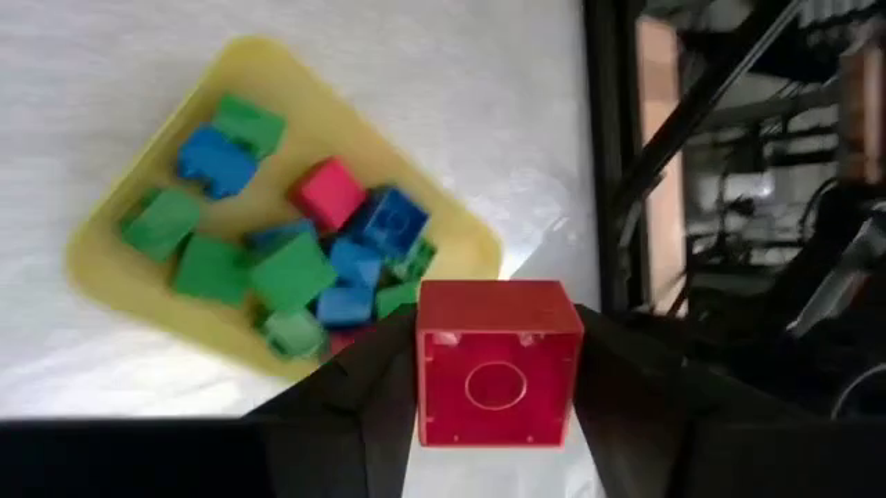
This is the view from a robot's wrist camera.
**Question:** Is the red cube block within a radius of 0.04 m around the gripper fingertips?
**Answer:** Yes.

